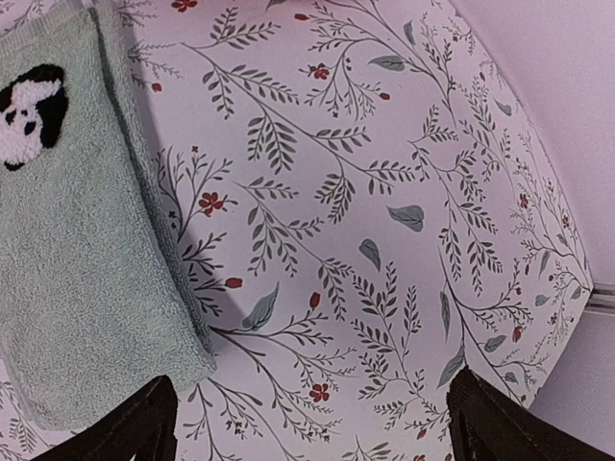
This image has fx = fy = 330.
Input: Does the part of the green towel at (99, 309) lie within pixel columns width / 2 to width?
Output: no
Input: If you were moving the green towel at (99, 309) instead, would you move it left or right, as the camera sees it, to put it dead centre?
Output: right
